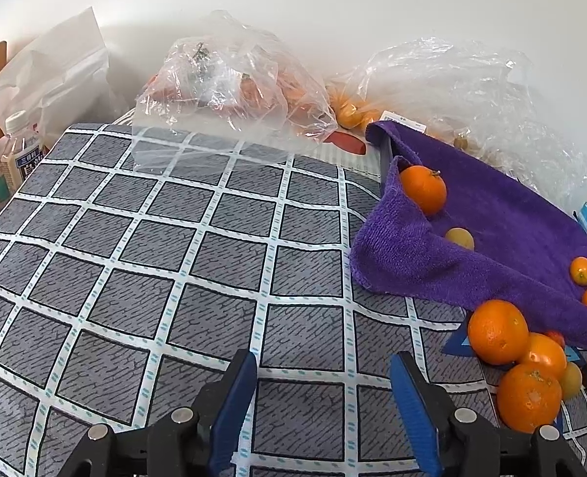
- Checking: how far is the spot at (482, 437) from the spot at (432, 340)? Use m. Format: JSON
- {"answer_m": 0.096}
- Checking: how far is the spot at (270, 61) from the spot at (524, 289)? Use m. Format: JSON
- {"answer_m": 0.310}
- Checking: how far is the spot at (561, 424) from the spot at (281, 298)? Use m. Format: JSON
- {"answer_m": 0.200}
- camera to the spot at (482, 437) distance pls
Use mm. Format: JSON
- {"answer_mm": 51}
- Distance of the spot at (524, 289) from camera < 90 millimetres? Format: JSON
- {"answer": false}
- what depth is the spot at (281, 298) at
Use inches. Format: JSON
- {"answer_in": 5.7}
